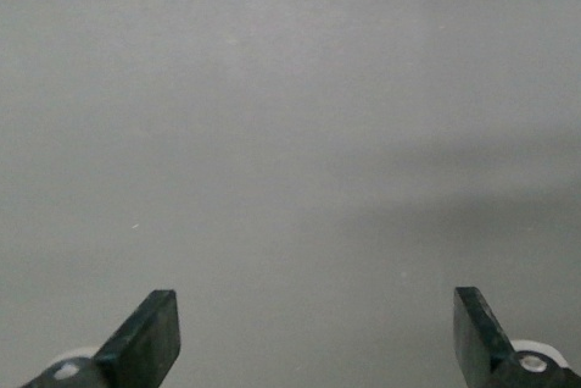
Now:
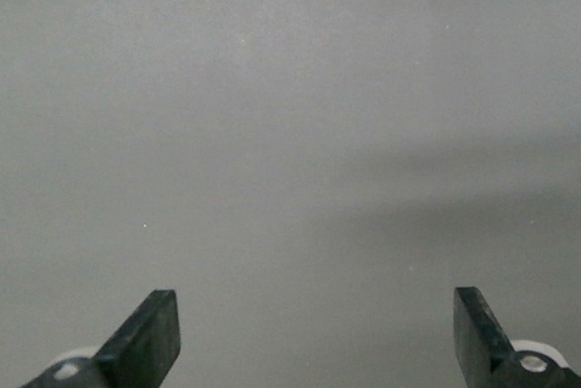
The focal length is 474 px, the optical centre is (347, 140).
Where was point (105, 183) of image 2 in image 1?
[96, 183]
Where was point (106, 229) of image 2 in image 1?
[97, 229]
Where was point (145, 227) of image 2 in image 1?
[136, 228]
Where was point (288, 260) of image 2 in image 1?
[278, 263]
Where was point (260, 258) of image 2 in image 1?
[250, 260]
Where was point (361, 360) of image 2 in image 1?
[352, 366]
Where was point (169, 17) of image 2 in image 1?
[159, 16]
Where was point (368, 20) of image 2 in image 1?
[360, 19]
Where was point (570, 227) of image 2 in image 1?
[570, 235]
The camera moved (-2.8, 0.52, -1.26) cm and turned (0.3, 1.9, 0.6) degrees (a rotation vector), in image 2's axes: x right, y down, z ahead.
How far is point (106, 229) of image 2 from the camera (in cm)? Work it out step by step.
Same point in image 1: (97, 229)
Lens distortion: small
Without the rotation = (97, 229) rotated by (-0.3, -1.9, -0.6) degrees = (77, 236)
Disparity in x = 77 − 106 = -29 px
Pixels from centre = 77 − 347 = -270 px
Depth = (focal length × move right − pixels from centre × move ahead) ÷ disparity = (474 × (-2.8) − (-270) × (-1.26)) ÷ (-29) = (-1327.2 − 340.2) ÷ (-29) = -1667.4 ÷ (-29) = 57.5 cm
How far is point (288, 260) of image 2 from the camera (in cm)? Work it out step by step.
Same point in image 1: (278, 263)
Lens distortion: small
Without the rotation = (278, 263) rotated by (-0.3, -1.9, -0.6) degrees = (263, 267)
Disparity in x = 263 − 288 = -25 px
Pixels from centre = 263 − 347 = -84 px
Depth = (focal length × move right − pixels from centre × move ahead) ÷ disparity = (474 × (-2.8) − (-84) × (-1.26)) ÷ (-25) = (-1327.2 − 105.84) ÷ (-25) = -1433.04 ÷ (-25) = 57.3 cm
